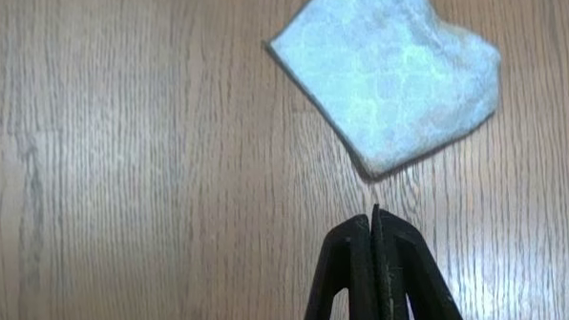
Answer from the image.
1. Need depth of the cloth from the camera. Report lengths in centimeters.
63.6
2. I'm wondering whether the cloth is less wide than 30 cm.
yep
